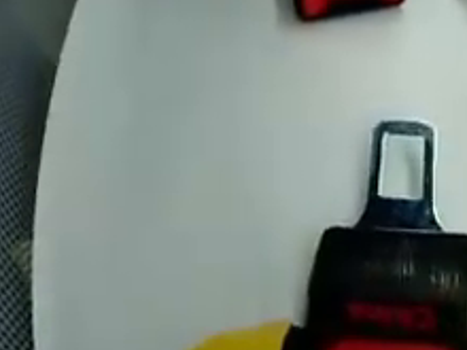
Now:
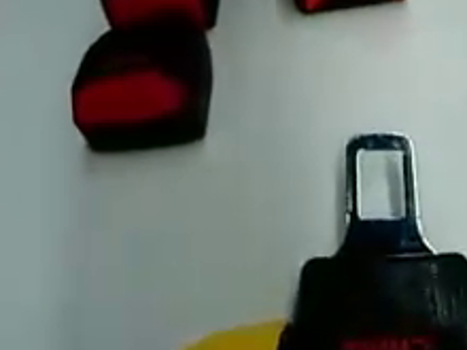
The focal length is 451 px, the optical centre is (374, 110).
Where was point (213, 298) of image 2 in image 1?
hidden
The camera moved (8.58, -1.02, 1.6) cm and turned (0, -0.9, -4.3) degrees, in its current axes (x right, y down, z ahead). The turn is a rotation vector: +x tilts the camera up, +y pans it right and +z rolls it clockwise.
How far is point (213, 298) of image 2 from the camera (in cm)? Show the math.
Same point in image 1: hidden, so can't triangulate
Estimated depth ~ 13.3 cm
